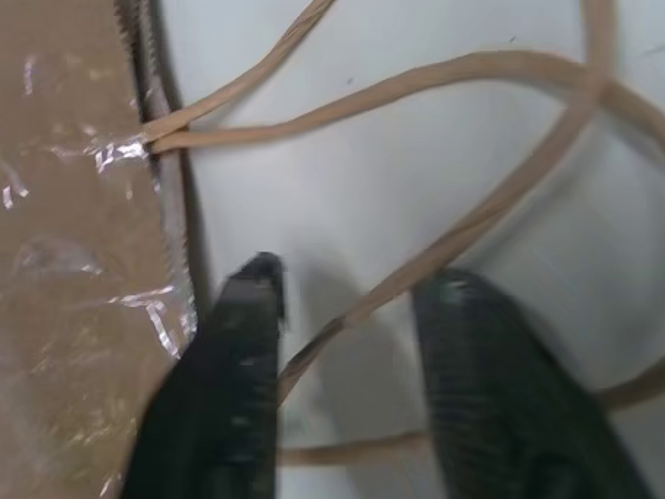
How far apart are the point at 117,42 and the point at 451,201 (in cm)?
8.4

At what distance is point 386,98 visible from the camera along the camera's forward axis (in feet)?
0.339

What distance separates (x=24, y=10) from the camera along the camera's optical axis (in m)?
0.123

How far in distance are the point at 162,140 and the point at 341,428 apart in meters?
0.074

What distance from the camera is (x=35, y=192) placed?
124 millimetres

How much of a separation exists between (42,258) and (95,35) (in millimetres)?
52

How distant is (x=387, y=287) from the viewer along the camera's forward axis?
0.337 ft

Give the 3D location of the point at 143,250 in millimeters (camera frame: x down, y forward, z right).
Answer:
(0, 130, -44)

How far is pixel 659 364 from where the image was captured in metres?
0.079

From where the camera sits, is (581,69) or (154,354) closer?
(581,69)

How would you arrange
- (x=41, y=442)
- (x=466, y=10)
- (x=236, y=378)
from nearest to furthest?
(x=236, y=378) → (x=466, y=10) → (x=41, y=442)

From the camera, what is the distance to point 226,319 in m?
0.079

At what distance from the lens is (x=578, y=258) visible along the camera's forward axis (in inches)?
3.37

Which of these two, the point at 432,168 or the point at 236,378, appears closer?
the point at 236,378

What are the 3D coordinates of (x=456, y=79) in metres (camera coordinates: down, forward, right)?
(-0.028, 0.096, 0.020)

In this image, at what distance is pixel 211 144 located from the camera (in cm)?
12.4

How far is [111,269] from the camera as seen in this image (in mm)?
129

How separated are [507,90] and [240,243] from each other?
0.061m

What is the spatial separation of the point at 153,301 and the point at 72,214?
27 mm

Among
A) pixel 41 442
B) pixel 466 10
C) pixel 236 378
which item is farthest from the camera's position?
pixel 41 442

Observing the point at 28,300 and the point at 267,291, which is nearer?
the point at 267,291

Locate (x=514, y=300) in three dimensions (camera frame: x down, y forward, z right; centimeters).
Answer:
(0.8, 8.8, 2.7)

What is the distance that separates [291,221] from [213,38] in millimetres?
48
